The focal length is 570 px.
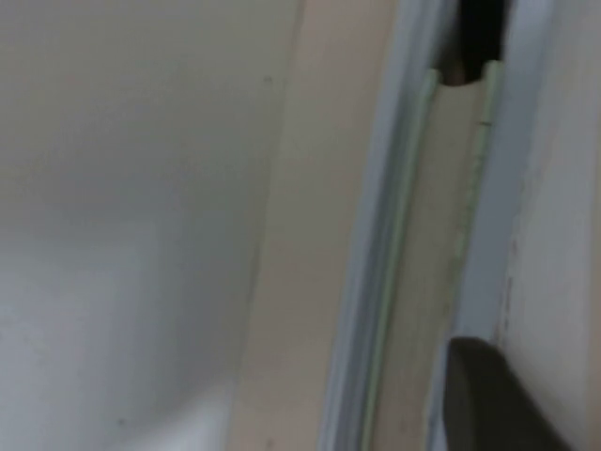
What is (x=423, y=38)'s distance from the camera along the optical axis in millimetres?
152

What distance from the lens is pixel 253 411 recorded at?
0.18m

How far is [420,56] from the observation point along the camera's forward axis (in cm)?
15.3

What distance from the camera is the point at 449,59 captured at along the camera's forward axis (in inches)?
6.05

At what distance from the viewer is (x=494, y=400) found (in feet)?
0.28

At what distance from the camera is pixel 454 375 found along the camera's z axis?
10.4 cm
